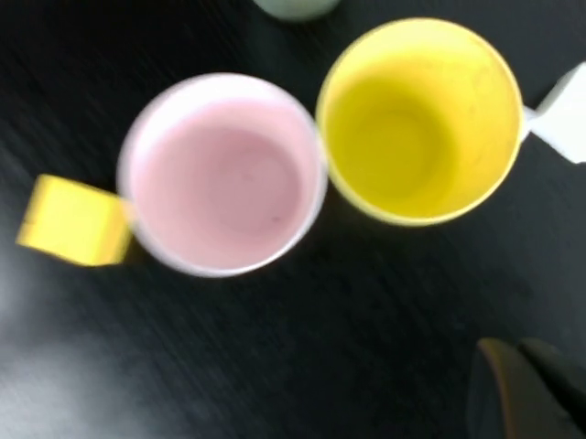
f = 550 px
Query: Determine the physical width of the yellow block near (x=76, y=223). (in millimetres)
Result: 36 mm
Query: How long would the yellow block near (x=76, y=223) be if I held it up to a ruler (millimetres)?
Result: 58 mm
